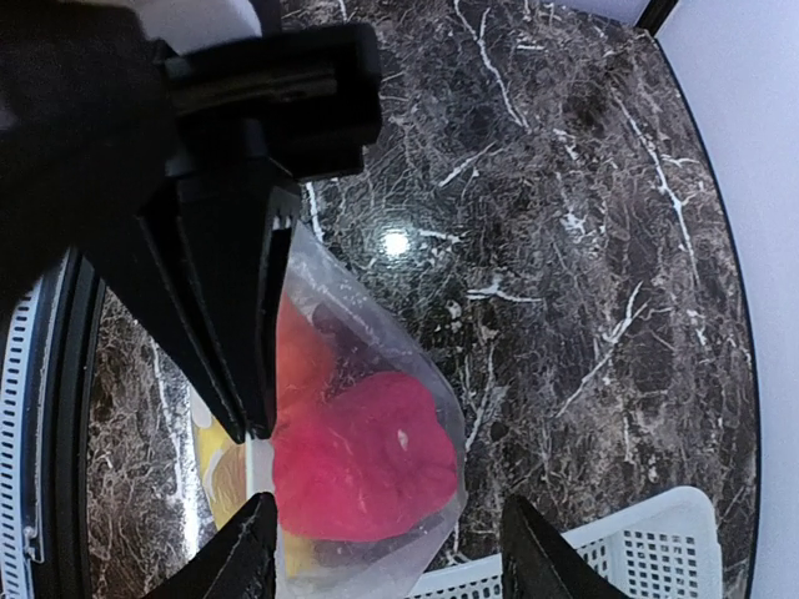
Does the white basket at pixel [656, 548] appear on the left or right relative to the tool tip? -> Looks like right.
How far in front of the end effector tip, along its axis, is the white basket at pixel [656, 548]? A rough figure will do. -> 4 in more.
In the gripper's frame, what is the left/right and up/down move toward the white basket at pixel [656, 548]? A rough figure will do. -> Move 9 in right and 8 in down.
